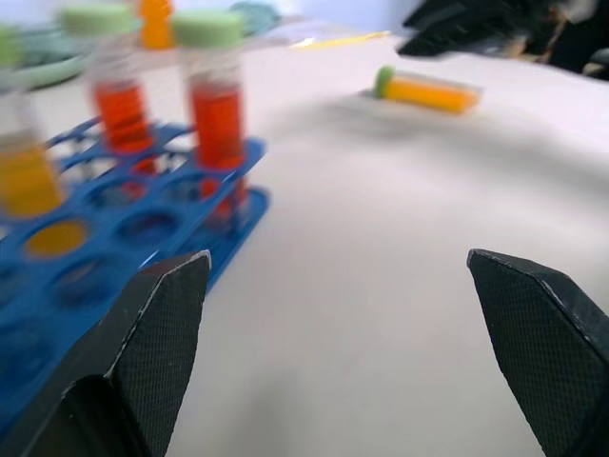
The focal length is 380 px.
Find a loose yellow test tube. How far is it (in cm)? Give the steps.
Position in the image: (428, 90)
Edges: (376, 80), (476, 104)
Span in the image = √((476 − 376)² + (104 − 80)²) = 103 px
Physical span ≈ 11.4 cm
Depth = focal length × physical span ÷ span in the image = 380 × 11.4 ÷ 103 = 42.1 cm
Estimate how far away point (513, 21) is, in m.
0.28
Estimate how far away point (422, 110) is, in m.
0.41
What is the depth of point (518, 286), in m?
0.08
